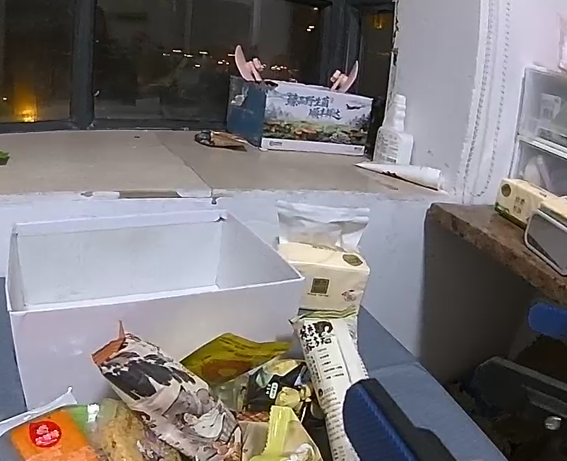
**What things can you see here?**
White box, packaged food, tissue pack, printed carton, white bottle, window, clear plastic bins

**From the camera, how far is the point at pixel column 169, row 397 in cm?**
29.8 cm

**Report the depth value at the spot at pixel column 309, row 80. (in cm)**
127.3 cm

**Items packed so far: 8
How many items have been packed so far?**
8 items

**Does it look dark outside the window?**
Yes, it's dark outside.

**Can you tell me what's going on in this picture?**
An empty white box sits beside a pile of packaged food on a blue-grey surface, with a window ledge holding a printed carton and a white bottle behind it.

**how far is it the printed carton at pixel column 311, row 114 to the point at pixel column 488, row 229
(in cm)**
49.0 cm

